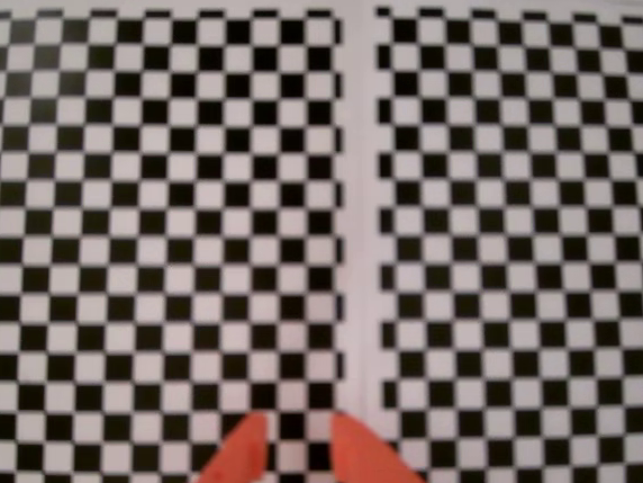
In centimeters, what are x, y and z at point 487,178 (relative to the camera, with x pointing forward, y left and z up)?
(9.6, -4.1, 1.5)

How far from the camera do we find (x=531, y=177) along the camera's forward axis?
3.81 inches

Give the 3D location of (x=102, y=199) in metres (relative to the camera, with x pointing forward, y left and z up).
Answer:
(0.091, 0.051, 0.010)

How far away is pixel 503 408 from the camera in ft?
0.310

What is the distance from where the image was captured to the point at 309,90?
0.309ft

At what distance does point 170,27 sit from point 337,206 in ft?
0.191

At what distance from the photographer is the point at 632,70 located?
98 millimetres

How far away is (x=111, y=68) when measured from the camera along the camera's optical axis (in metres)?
0.092

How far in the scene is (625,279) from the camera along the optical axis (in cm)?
9.7

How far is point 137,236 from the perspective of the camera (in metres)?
0.091

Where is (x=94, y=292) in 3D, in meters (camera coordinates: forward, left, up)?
(0.091, 0.053, -0.012)

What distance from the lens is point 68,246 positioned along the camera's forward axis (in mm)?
91

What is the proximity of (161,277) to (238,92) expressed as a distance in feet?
0.157

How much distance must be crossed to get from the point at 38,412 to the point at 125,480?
0.025 metres

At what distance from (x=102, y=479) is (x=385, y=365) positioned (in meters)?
0.070

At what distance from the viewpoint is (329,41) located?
95mm

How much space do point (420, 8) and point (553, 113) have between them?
4.2cm

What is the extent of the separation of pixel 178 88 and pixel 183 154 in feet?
0.052
